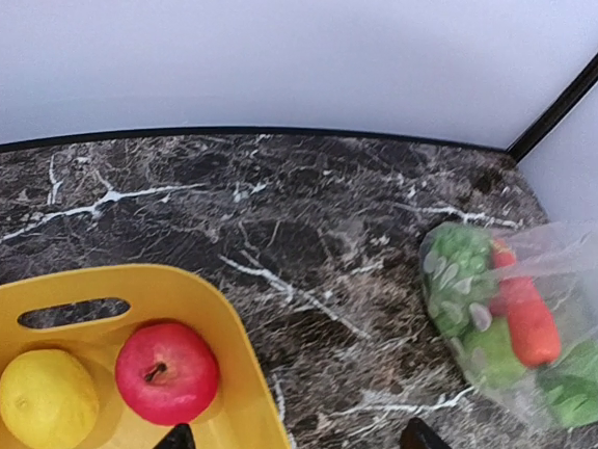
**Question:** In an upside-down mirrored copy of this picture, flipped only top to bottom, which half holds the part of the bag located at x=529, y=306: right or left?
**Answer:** right

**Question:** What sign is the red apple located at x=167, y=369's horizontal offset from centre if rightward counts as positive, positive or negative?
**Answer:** negative

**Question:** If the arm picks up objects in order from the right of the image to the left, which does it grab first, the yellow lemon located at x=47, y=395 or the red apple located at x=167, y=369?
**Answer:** the red apple

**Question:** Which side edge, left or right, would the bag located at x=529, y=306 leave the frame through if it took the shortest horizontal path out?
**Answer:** right

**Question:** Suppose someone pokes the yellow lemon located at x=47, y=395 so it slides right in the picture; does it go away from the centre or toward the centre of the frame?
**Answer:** toward the centre

